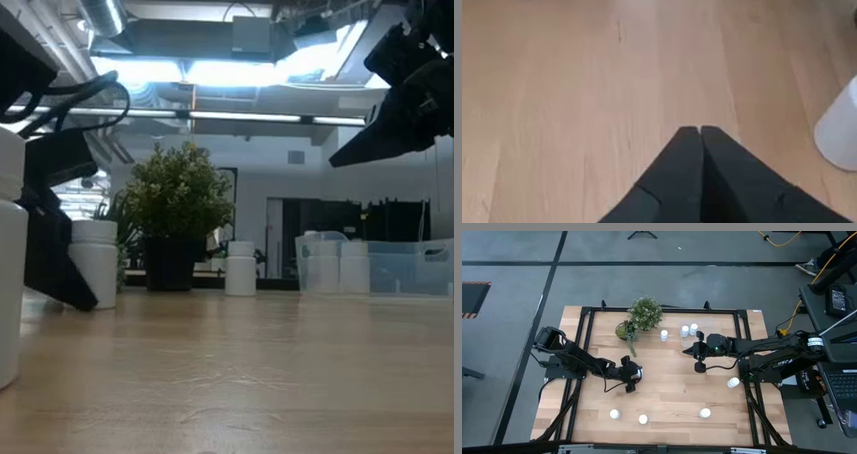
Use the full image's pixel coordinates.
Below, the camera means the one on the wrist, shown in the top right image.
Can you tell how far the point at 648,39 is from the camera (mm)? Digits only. 321
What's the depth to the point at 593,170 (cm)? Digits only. 26.2
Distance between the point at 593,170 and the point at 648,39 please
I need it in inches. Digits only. 4.2
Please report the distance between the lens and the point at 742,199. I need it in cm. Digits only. 7.3
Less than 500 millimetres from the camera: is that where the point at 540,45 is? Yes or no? Yes.
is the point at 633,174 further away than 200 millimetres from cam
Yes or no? Yes.
